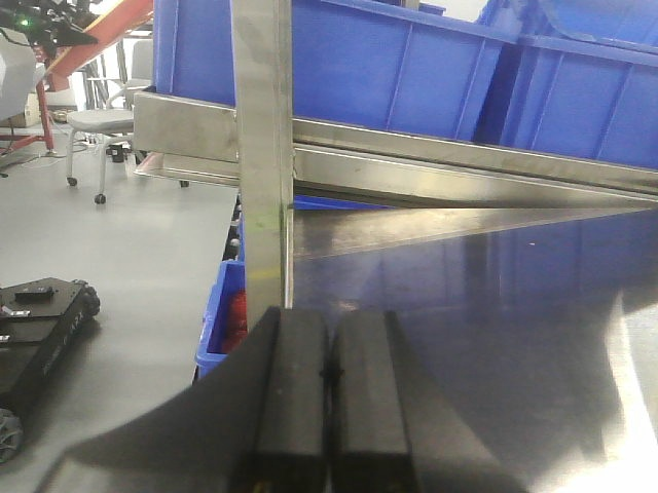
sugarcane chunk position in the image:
Not in frame
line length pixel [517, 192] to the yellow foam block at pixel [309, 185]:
Yellow foam block not found
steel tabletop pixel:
[495, 338]
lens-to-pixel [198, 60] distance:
65.0 centimetres
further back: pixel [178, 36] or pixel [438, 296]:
Pixel [178, 36]
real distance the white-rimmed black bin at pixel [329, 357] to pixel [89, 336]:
Not in view
